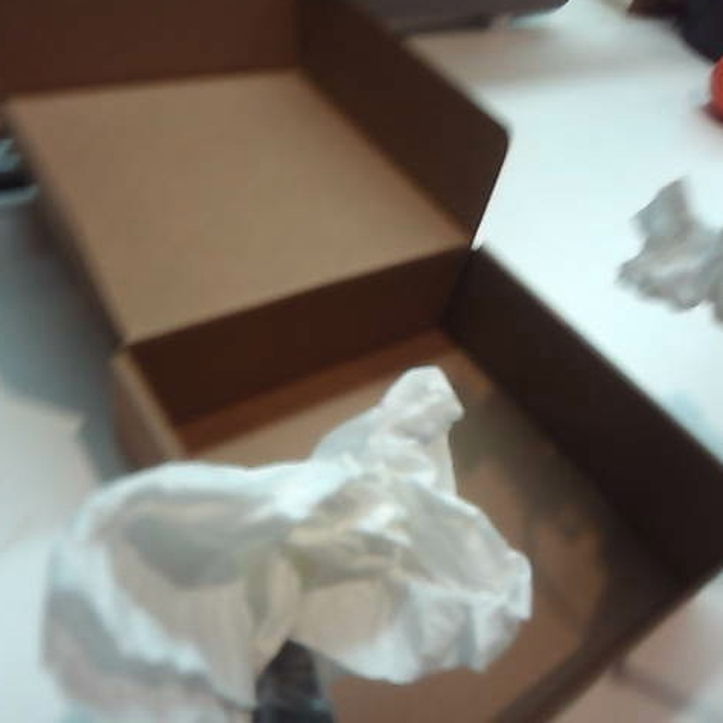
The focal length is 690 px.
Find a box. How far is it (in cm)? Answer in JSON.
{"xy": [265, 181], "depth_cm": 37.0}
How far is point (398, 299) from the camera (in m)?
0.36
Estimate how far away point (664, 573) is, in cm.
32.7
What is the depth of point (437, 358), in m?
0.39
